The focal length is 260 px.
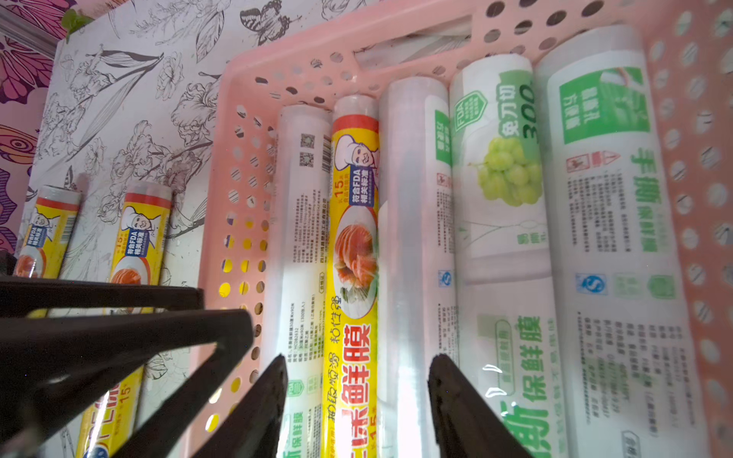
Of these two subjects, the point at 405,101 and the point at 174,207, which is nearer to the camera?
the point at 405,101

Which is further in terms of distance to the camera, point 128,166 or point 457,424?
point 128,166

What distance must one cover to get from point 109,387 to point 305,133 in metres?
0.167

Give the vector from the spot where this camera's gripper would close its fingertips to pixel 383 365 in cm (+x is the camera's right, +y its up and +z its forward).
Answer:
(1.4, -2.7, 5.6)

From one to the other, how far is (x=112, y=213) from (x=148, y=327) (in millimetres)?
395

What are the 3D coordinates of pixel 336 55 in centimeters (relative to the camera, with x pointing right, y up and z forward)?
(-1.5, 9.8, 16.1)

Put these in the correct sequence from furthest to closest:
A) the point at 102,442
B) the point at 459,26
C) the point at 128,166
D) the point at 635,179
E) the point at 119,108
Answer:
the point at 119,108, the point at 128,166, the point at 102,442, the point at 459,26, the point at 635,179

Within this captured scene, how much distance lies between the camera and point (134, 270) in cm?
26.6

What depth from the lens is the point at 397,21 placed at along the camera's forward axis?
0.139 m

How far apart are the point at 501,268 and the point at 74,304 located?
0.190 meters

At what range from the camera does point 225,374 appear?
92 millimetres

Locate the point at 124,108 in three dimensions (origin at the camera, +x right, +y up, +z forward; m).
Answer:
(-0.347, 0.160, 0.380)

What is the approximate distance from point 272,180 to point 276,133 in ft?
0.118

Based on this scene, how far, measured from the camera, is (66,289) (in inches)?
4.00

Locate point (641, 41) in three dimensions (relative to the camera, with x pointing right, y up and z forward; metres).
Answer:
(0.141, 0.085, 0.129)

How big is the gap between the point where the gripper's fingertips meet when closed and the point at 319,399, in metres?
0.103

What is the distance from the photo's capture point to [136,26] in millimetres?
403

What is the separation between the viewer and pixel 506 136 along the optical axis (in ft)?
0.452

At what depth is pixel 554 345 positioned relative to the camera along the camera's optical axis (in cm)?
12.0

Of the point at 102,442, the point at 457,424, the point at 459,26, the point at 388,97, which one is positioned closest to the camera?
the point at 457,424

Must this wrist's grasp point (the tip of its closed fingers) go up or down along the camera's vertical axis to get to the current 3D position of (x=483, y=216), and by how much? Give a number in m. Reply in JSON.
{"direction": "up", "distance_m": 0.054}

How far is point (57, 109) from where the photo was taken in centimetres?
46.1

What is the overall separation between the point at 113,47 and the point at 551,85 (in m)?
0.615

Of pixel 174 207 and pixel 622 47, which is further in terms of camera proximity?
pixel 174 207

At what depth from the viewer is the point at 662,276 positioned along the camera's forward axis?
108 mm

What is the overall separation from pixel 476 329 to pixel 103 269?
44.9cm

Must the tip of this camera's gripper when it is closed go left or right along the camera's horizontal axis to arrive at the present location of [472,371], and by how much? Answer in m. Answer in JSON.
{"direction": "right", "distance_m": 0.058}
